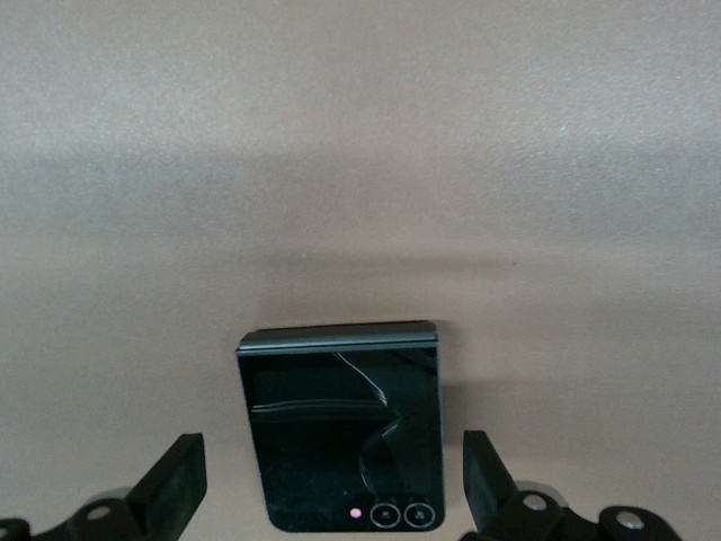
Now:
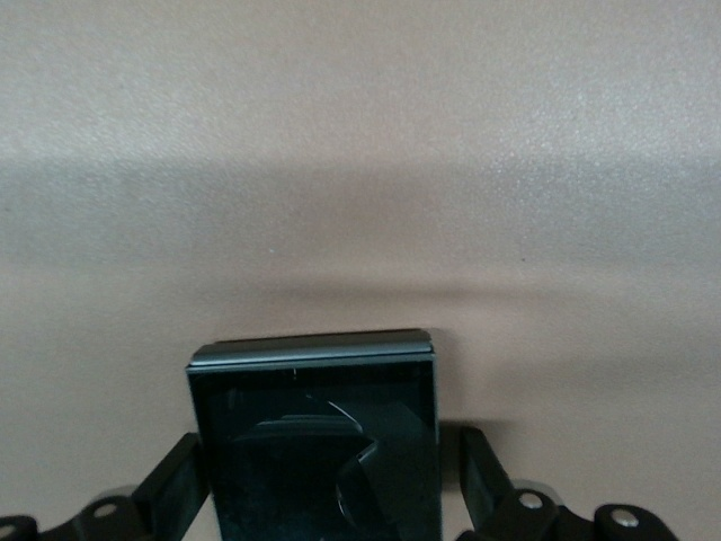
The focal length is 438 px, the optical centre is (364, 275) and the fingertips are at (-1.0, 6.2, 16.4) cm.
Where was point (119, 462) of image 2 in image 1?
[177, 426]
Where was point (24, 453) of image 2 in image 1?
[97, 415]
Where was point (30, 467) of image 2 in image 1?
[102, 426]
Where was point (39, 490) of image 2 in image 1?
[110, 447]
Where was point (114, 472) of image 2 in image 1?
[172, 433]
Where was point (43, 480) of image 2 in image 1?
[112, 438]
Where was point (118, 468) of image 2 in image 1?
[175, 431]
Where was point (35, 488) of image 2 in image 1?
[107, 444]
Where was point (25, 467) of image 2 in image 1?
[98, 426]
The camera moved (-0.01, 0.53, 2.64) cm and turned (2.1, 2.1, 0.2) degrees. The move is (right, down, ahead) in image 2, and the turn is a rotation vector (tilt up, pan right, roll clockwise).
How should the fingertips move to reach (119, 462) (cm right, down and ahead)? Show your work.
Same point in image 1: (177, 426)
Lens distortion: small
With the camera's turn undone = (177, 426) rotated by (-2.1, -2.1, -0.2) degrees = (156, 448)
Shift in x = 156 - 119 = 37 px
Pixels from centre = 156 - 364 = -208 px
Depth = (focal length * move right - pixels from centre * move ahead) / shift = (438 * (-0.01) - (-208) * 2.64) / 37 = (-4.38 - (-549.12)) / 37 = 544.74 / 37 = 14.7 cm
Right of the camera = (x - centre x) * depth / focal length = (119 - 364) * 14.7 / 438 = -8.2 cm
Down from the camera = (y - centre y) * depth / focal length = (462 - 275) * 14.7 / 438 = 6.3 cm
Offset = (right, down, depth) - fingertips = (-8.2, 6.3, 14.7) - (-1.0, 6.2, 16.4) = (-7.2, 0.1, -1.7) cm
Between the fingers? no
